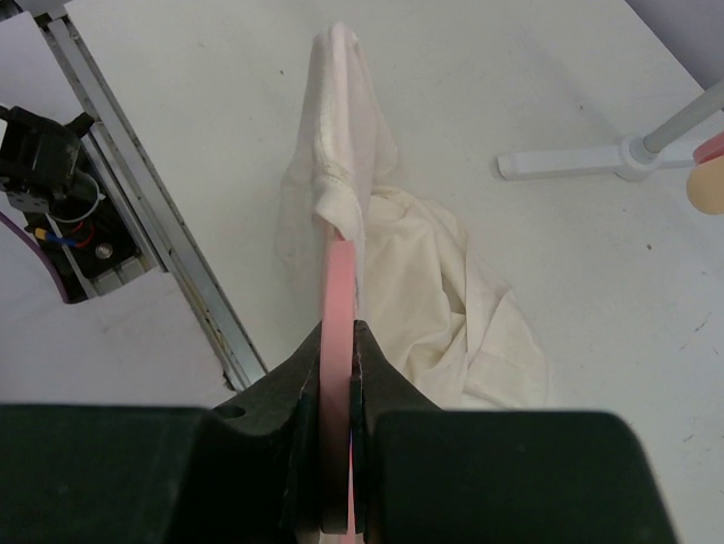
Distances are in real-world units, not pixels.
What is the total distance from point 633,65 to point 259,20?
1.736ft

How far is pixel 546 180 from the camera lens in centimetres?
58.0

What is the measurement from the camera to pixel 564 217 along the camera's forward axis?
56.8cm

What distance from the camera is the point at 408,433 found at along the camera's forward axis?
34 mm

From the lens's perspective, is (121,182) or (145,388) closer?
(145,388)

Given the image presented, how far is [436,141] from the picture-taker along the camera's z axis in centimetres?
58.9

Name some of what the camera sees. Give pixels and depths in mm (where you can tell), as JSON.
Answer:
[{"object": "shirt", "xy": [432, 281], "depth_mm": 542}, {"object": "hanger", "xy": [339, 281]}]

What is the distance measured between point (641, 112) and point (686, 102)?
0.227 feet

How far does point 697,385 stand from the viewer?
521 millimetres

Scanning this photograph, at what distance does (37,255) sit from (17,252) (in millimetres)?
38

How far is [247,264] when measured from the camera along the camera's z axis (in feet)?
1.774

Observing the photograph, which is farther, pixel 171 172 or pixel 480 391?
pixel 171 172

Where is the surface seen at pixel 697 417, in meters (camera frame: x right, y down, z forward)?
(0.390, 0.169, 0.512)

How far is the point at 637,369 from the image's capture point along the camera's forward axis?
52.3 centimetres

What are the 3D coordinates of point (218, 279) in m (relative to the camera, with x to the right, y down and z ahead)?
(-0.171, 0.009, 0.535)

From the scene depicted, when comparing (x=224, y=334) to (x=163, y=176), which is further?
(x=163, y=176)

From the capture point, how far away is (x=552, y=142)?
0.593 meters

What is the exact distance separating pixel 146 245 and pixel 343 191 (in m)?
0.415
